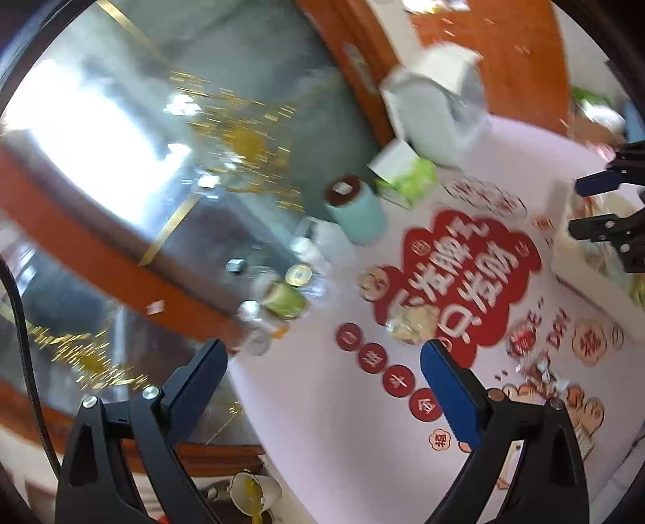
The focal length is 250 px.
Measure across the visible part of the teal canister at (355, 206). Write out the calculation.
True size ≈ 15.3 cm
Endpoints: (335, 180), (378, 237)
Size in the image = √((378 - 335)² + (237 - 180)²) = 71 px
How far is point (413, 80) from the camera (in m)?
0.37
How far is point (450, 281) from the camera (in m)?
0.41
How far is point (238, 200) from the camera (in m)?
0.43
